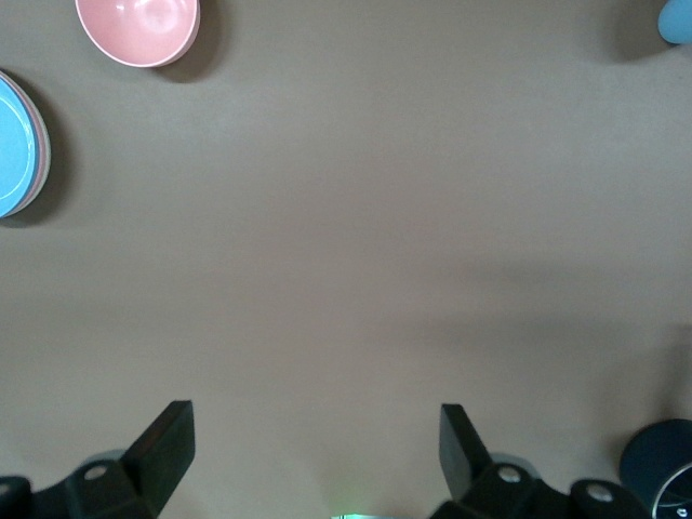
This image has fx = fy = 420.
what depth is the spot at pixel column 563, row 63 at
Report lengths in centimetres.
50.4 centimeters
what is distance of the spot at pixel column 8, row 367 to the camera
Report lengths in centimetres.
62.8 centimeters
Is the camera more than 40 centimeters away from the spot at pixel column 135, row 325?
Yes
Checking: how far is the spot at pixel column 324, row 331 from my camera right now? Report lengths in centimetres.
59.3 centimeters
